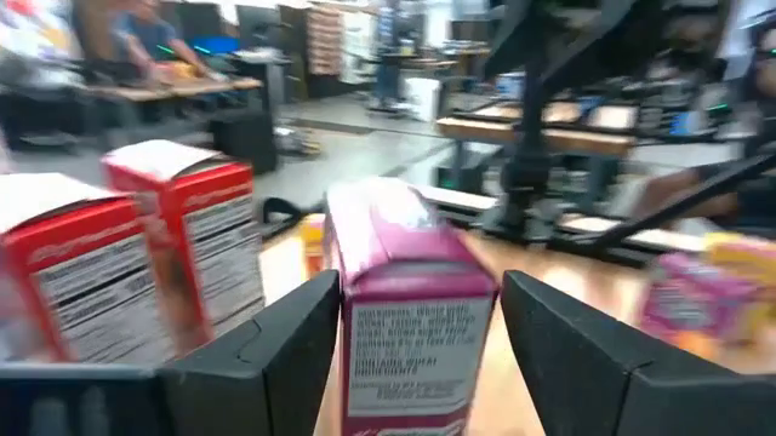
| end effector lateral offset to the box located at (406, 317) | 6 millimeters to the left |
